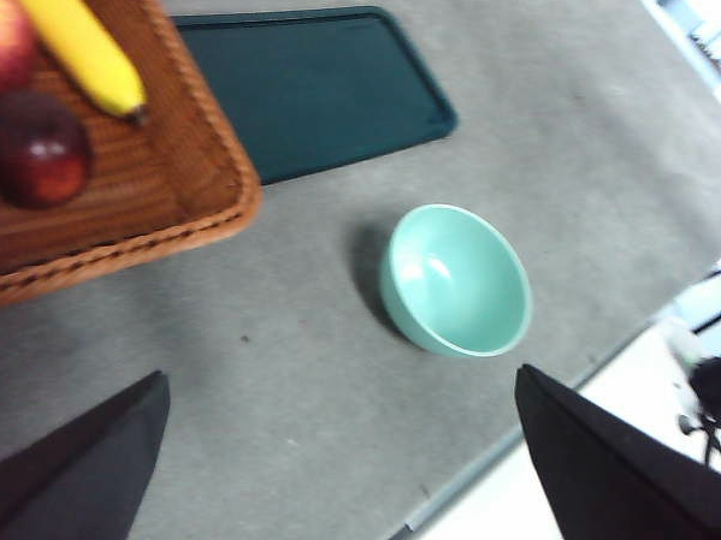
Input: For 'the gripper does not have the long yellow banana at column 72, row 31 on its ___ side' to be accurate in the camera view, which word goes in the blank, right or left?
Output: Right.
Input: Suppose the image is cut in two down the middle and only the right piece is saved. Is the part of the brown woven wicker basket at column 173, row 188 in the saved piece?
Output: No.
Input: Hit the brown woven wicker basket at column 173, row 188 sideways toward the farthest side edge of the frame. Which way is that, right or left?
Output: Right.
